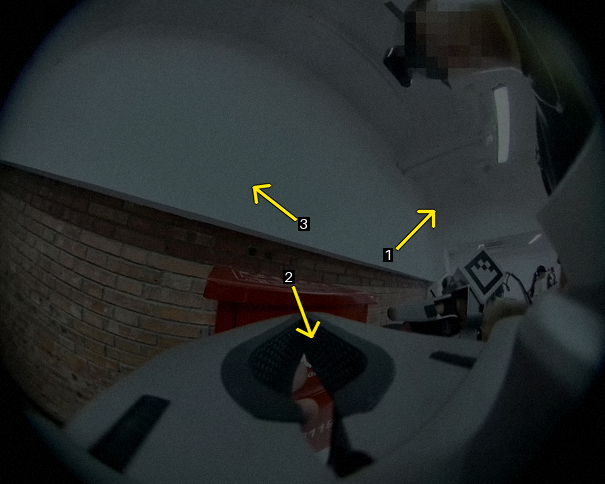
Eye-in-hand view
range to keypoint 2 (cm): 9
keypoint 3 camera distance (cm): 49
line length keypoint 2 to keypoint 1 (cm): 425
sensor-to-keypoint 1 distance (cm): 275
